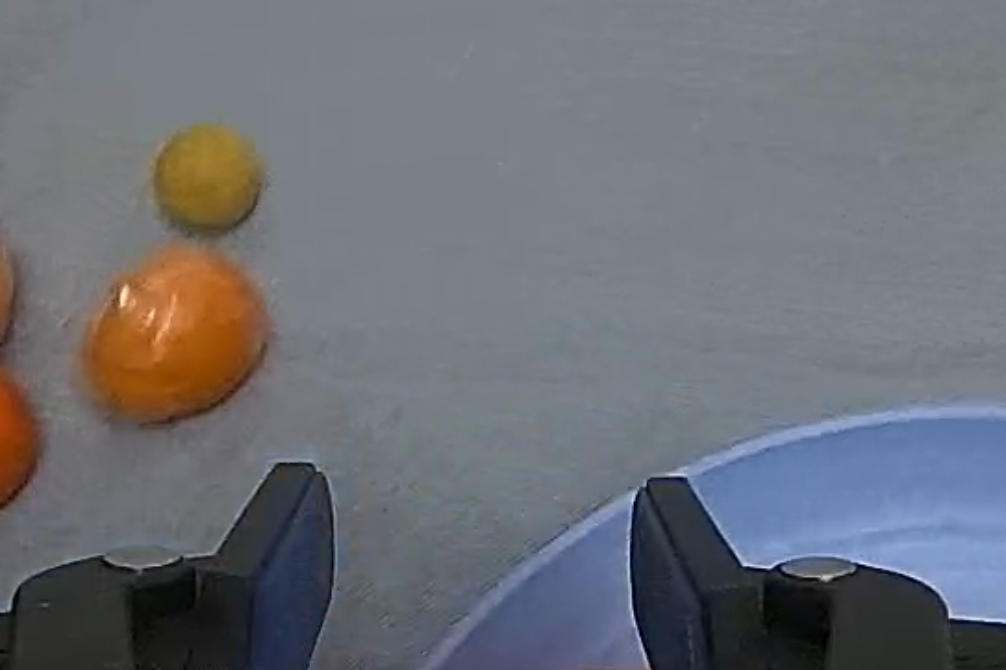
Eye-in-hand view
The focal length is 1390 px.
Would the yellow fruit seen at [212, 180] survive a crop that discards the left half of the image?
No

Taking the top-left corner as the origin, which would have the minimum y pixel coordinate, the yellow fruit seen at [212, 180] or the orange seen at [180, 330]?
The yellow fruit

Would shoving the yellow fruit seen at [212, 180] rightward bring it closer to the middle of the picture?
Yes

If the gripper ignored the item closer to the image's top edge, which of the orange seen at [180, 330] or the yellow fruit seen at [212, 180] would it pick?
The orange

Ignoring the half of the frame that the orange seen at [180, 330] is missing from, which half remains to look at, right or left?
Left

